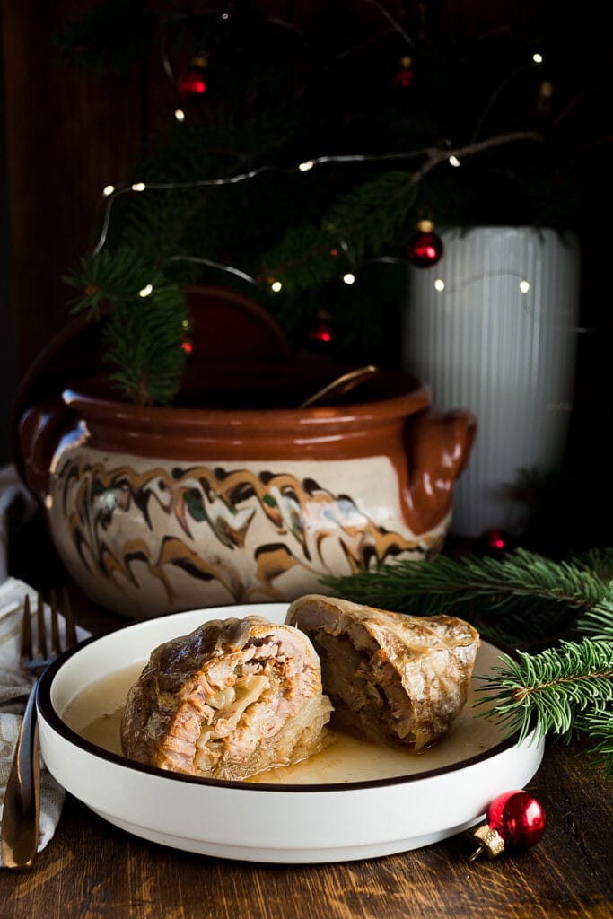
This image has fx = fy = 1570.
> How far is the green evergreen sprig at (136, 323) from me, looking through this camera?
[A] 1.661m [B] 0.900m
B
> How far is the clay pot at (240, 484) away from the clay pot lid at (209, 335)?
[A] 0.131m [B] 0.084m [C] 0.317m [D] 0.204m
D
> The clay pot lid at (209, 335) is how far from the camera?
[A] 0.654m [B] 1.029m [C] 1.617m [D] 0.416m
B
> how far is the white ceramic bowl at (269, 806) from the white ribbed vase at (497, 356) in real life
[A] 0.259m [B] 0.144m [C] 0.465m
C
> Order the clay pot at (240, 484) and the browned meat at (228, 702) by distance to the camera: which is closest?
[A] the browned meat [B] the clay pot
A
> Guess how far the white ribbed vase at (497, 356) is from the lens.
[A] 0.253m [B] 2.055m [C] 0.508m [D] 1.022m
D
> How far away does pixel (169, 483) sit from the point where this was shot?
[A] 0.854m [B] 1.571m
A
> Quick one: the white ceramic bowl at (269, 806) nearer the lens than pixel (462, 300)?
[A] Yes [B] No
A
